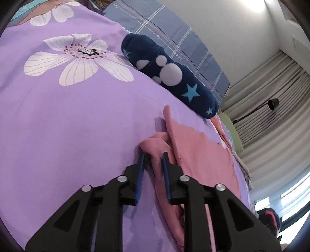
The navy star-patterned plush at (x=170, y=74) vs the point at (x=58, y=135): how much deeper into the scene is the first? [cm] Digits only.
21.0
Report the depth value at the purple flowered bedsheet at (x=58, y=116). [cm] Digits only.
8.3
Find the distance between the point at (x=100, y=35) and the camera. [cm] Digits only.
25.1
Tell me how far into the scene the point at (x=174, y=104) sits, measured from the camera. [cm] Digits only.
26.1
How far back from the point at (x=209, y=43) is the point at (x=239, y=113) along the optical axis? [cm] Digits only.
38.1
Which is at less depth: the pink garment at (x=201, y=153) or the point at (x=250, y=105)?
pink garment at (x=201, y=153)
